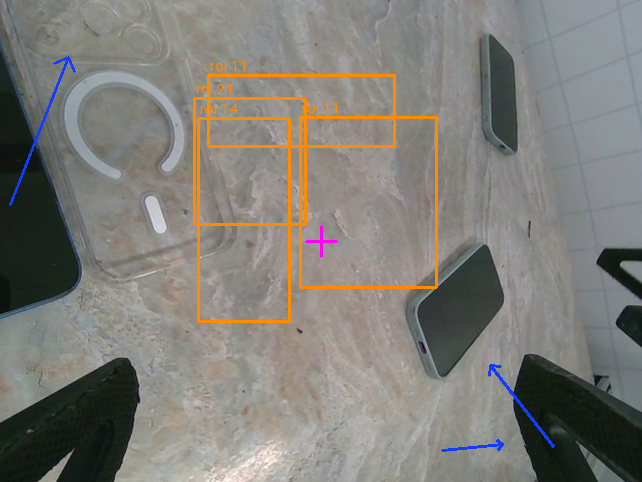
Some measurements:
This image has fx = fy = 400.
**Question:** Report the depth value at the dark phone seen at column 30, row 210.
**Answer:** 15.9 centimeters

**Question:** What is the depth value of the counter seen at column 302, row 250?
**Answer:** 26.1 centimeters

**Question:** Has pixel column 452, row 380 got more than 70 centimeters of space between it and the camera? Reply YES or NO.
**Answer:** NO

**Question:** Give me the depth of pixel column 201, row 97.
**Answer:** 22.8 centimeters

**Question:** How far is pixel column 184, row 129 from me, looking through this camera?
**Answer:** 21.8 centimeters

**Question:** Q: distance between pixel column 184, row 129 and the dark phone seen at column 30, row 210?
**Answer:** 8.8 centimeters

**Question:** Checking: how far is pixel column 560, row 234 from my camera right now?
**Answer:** 60.8 centimeters

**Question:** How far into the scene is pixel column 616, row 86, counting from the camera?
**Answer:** 60.1 centimeters

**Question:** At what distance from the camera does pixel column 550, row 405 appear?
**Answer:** 8.1 centimeters

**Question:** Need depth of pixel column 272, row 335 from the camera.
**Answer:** 23.7 centimeters

